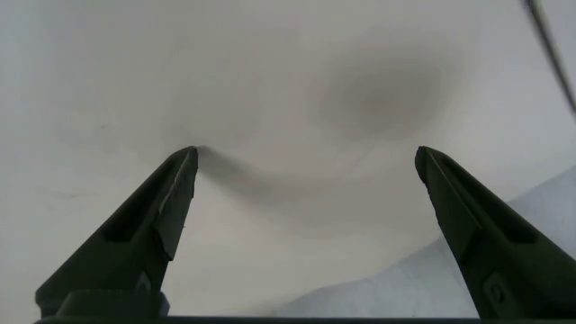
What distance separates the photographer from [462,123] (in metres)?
0.210

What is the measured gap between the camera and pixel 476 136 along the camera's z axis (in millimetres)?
227

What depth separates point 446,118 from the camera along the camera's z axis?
0.201 metres

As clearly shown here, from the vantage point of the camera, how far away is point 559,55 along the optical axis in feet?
0.588

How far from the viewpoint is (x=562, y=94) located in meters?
0.219

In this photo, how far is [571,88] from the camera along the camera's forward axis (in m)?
0.214
